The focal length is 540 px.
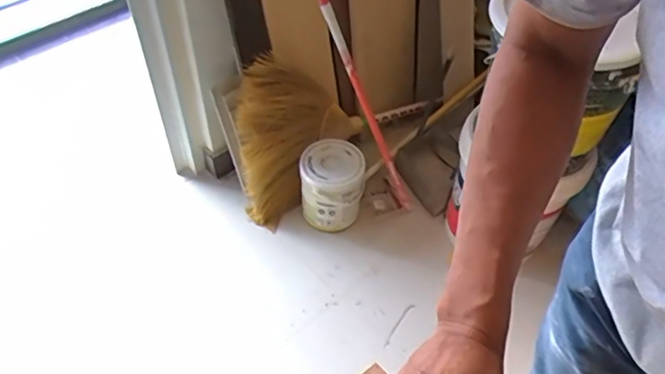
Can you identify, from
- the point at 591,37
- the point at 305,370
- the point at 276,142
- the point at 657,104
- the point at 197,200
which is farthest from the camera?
the point at 197,200

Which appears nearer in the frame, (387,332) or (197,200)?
(387,332)

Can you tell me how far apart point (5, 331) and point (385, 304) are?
1.051 meters

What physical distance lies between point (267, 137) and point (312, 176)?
0.164 meters

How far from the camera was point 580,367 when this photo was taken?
654mm

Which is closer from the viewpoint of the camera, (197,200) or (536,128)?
(536,128)

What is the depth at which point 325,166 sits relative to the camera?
1.498m

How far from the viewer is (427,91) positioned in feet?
6.150

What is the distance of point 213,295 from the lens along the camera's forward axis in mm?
1457

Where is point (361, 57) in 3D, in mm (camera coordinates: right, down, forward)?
(79, -359, 1510)

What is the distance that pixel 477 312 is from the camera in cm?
42.4

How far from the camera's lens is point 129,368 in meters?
1.313

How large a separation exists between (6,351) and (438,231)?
1246mm

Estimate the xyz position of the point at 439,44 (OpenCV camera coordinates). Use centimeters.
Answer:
(35.8, -47.8, 182.2)

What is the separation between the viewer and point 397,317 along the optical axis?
1.439 m

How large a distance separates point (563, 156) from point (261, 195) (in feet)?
3.913

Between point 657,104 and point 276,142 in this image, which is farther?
point 276,142

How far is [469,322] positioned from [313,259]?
1.096m

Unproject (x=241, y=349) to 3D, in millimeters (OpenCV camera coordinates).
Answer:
(-227, 407, 1364)

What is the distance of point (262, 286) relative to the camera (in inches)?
58.47

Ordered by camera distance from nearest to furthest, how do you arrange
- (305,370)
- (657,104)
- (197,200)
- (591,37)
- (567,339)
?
(657,104) < (591,37) < (567,339) < (305,370) < (197,200)

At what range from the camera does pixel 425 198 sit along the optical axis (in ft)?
5.337

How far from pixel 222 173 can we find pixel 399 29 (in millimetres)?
712
